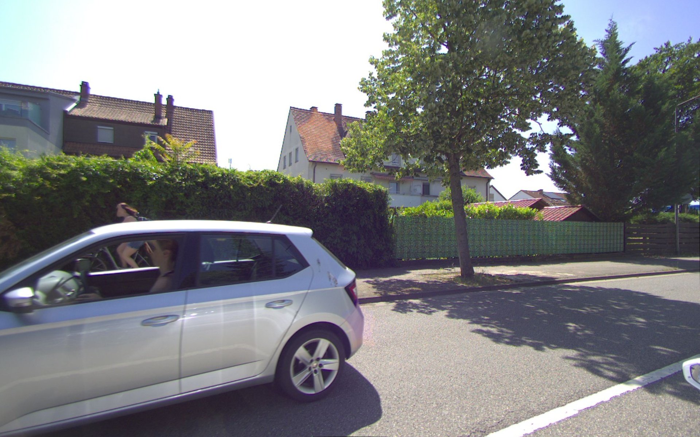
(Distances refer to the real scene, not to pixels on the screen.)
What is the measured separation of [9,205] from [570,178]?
806 inches

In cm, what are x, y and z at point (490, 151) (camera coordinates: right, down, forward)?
(385, -187, 1000)

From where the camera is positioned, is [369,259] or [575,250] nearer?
[369,259]

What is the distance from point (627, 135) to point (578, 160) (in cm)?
229

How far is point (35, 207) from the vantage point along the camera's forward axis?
736 centimetres

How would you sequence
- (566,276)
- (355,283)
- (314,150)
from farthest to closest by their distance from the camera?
(314,150) > (566,276) > (355,283)

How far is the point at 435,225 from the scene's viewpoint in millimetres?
12840

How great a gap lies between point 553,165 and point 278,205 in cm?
1491

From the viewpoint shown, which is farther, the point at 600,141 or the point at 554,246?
the point at 600,141

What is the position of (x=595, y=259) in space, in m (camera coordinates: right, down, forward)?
(11.08, 1.69, 16.39)

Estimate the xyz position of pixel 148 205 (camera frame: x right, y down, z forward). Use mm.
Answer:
(-4597, -348, 8098)

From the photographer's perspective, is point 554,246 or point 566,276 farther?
point 554,246

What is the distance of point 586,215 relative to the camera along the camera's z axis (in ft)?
60.2

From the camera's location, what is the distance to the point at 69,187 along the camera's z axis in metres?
7.52

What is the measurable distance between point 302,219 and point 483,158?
5.69m

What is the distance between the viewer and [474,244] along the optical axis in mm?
13741

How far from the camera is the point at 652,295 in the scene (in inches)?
320

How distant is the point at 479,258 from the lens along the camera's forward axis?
551 inches

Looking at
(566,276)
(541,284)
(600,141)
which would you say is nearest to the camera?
(541,284)

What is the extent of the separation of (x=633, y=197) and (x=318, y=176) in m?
21.5

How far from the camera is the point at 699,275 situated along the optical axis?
1143 cm

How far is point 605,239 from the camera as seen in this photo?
17706 millimetres

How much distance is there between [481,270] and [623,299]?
14.4ft
